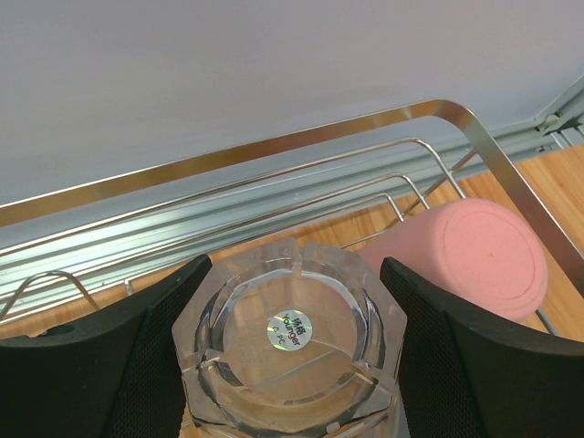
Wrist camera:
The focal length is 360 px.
the pink cup L-R distance from jaws: 6.8 centimetres to the right
the dish rack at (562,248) left-right offset from the fingertips: 13.7 centimetres to the right
